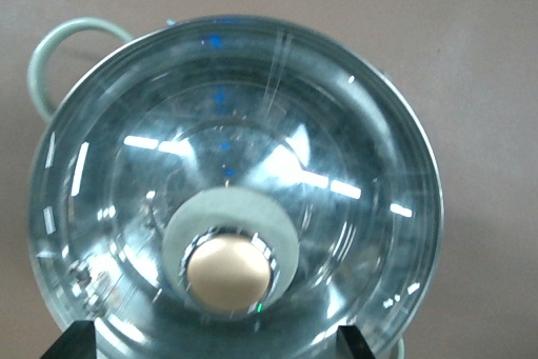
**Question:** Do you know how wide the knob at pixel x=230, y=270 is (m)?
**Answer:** 0.036 m.

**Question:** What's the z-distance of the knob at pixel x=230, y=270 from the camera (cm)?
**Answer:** 18.0 cm.

